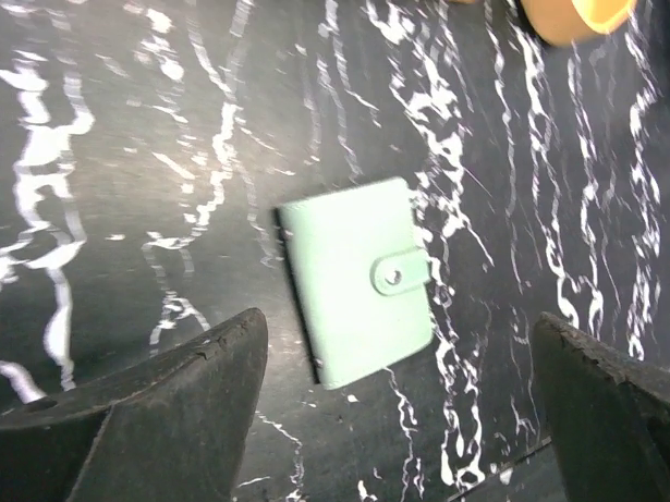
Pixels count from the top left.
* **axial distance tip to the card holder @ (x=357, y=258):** 8.7 cm
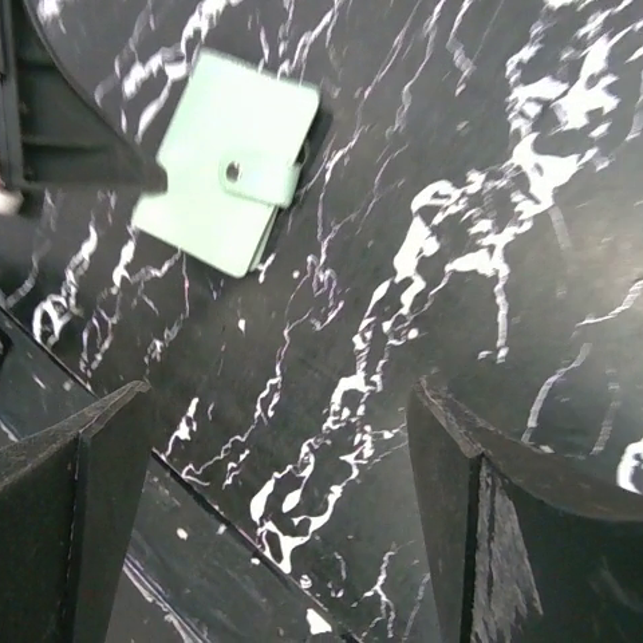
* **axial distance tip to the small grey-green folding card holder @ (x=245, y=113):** 20.4 cm
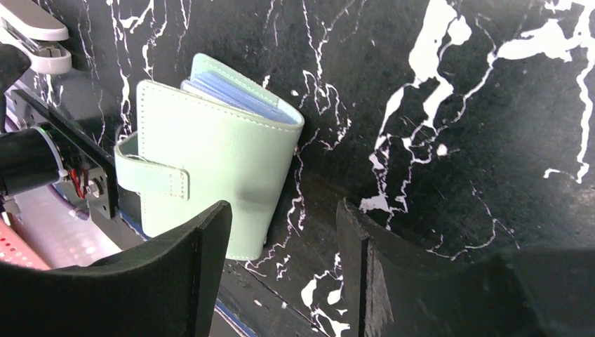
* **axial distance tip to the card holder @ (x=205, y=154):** 2.0 cm
